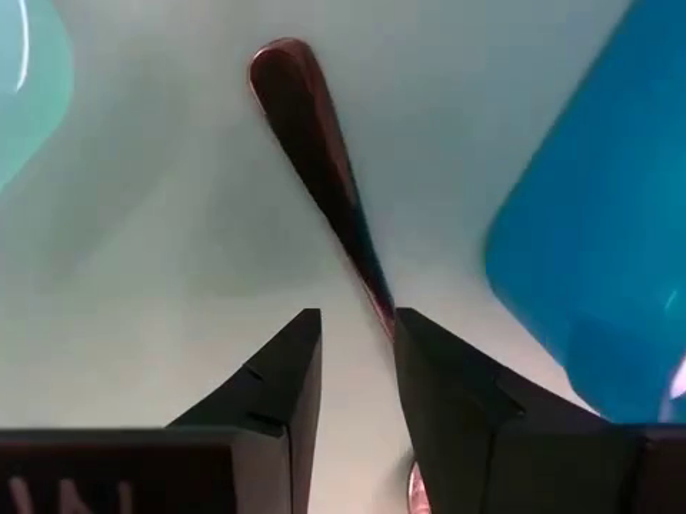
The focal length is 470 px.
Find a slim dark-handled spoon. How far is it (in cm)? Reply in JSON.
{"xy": [286, 73], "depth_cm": 11.1}
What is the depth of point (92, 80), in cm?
10.4
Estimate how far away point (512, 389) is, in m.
0.068
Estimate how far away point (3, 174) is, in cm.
10.5
